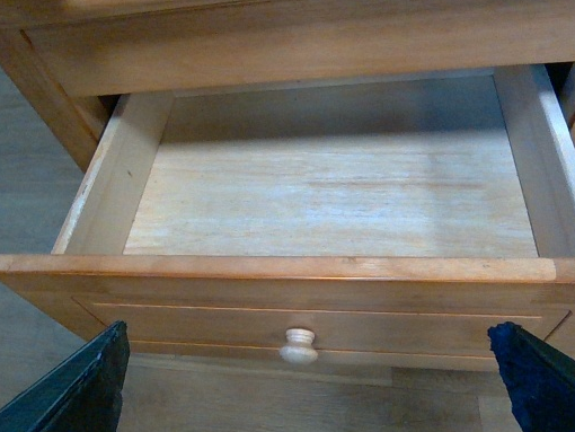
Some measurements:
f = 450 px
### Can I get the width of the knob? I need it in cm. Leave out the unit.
1.9

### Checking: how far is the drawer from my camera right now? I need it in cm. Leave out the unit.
23.0

